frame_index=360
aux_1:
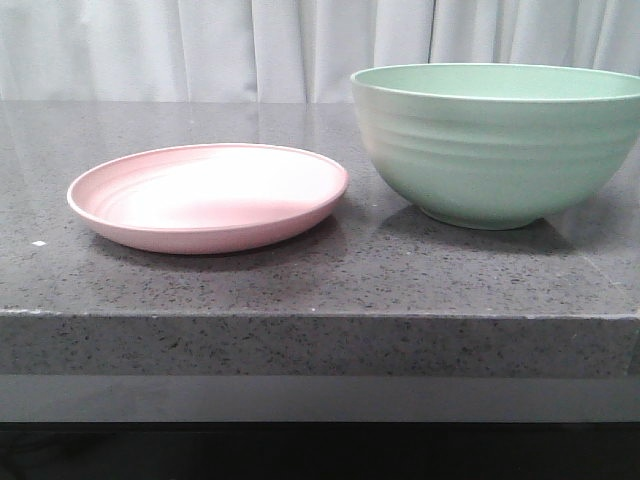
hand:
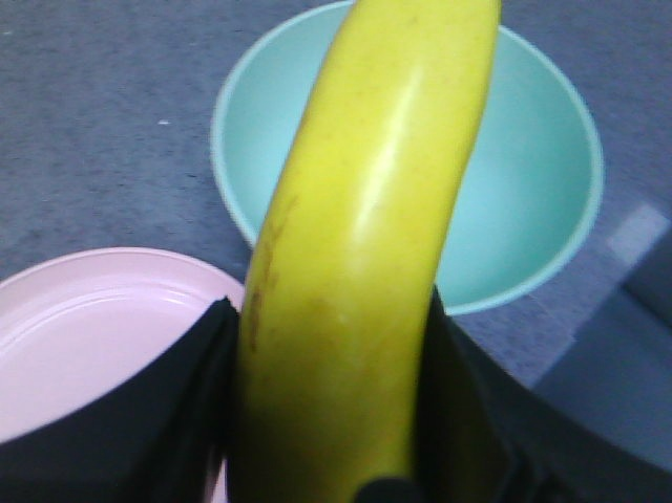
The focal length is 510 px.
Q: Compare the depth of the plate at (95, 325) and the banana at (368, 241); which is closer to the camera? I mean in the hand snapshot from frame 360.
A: The banana
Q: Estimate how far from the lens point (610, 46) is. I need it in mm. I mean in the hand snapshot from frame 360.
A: ~453 mm
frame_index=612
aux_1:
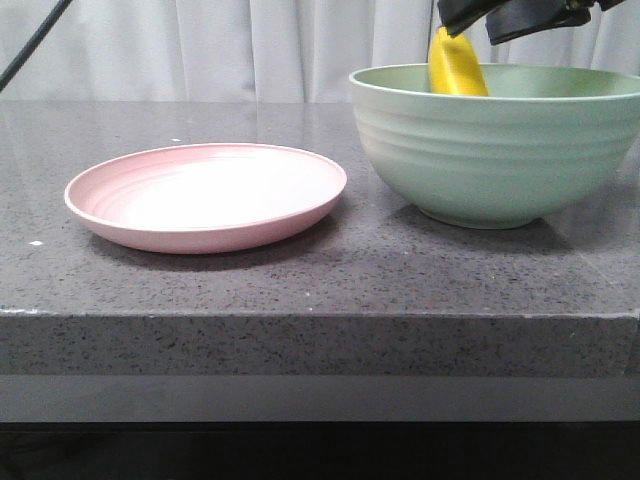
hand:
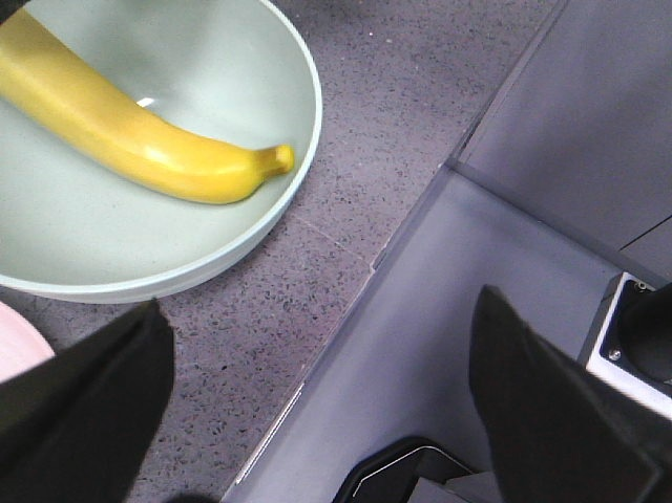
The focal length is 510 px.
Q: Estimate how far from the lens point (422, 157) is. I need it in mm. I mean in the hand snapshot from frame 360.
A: ~100 mm
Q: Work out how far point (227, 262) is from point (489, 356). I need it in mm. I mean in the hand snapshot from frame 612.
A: ~155 mm
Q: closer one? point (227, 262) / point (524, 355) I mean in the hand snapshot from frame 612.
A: Point (524, 355)
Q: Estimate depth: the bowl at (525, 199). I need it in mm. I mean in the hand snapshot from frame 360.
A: ~309 mm
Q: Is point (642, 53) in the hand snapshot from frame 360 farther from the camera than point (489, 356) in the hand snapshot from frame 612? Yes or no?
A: Yes
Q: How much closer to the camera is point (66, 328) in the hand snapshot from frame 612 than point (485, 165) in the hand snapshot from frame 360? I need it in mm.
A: 54 mm
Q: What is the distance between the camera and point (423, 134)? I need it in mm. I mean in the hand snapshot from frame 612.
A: ~377 mm
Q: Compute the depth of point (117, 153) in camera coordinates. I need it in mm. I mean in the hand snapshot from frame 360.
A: ~349 mm
